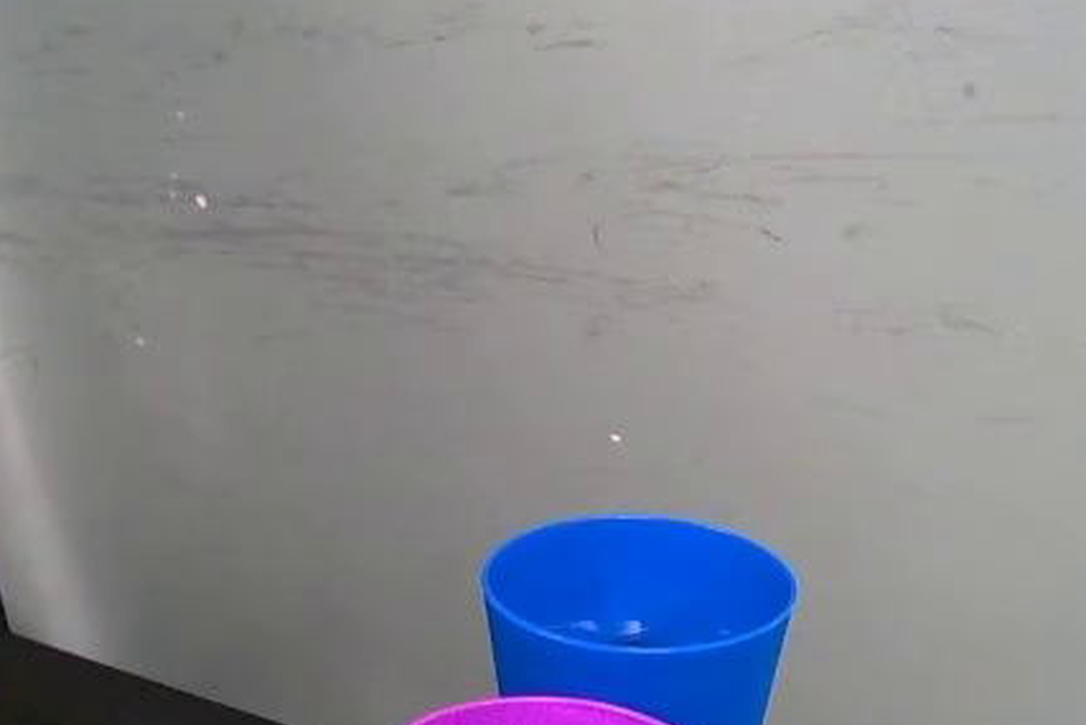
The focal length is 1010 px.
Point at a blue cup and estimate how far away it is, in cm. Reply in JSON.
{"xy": [654, 614], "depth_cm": 23.1}
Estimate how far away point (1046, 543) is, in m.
0.554
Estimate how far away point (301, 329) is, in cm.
73.4
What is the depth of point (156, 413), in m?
0.840
